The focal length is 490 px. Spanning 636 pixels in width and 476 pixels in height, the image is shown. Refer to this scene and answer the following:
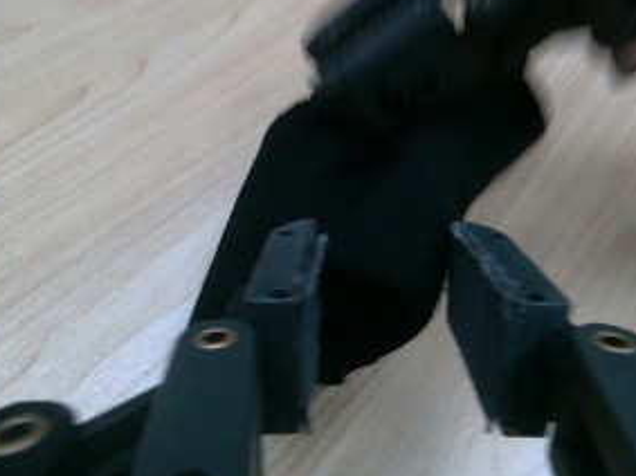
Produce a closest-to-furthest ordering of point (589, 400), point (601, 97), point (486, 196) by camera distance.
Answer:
point (589, 400) < point (486, 196) < point (601, 97)

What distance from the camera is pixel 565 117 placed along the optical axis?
245 mm

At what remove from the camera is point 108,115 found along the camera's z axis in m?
0.21

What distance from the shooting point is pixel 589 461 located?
0.209 feet

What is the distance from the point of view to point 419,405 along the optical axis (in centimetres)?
14.9

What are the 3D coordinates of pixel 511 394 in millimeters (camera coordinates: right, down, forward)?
(30, 24, 75)

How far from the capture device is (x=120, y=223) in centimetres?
17.9

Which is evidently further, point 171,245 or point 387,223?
point 171,245

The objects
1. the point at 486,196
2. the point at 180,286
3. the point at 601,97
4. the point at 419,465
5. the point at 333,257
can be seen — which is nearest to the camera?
the point at 333,257

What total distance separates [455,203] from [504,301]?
0.04 m

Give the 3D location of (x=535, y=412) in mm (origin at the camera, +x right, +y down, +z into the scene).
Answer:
(34, 27, 75)

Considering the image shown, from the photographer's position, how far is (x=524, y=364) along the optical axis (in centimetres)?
7.3

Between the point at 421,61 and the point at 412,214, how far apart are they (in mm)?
41

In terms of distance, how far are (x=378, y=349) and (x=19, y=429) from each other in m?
0.07

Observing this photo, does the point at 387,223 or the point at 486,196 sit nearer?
the point at 387,223

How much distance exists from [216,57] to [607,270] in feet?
0.67

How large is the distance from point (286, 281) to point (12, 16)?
0.836ft

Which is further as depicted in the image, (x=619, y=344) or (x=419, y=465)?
(x=419, y=465)

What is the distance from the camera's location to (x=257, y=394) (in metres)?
0.07

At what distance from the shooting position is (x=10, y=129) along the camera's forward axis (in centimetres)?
20.2

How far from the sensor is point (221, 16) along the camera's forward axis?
0.880ft

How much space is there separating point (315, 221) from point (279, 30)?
198mm

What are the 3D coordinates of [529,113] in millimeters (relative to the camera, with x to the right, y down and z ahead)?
(60, -35, 135)
